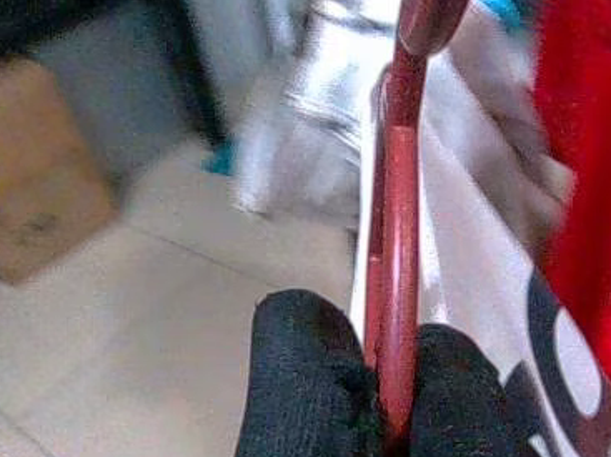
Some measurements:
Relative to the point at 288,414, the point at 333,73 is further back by 443 millimetres.
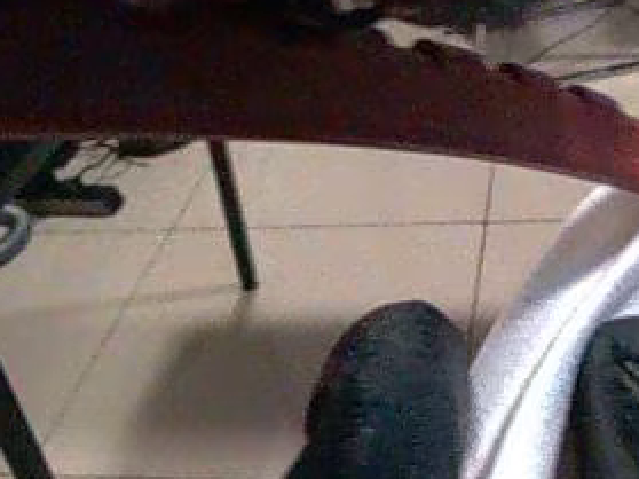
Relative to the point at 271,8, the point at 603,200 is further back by 38 millimetres.
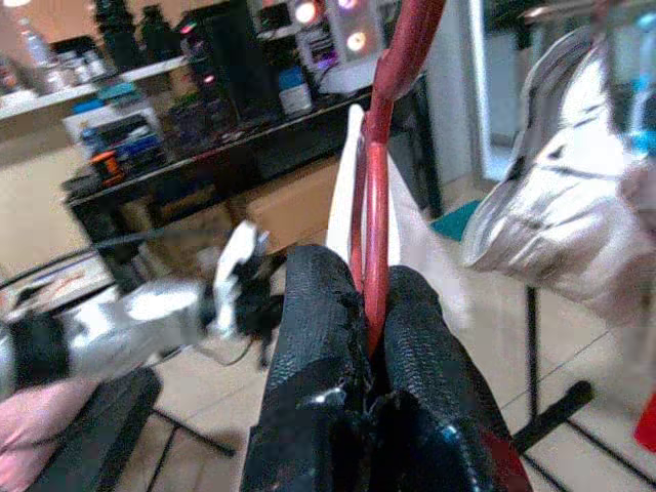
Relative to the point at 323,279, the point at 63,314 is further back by 302 millimetres.
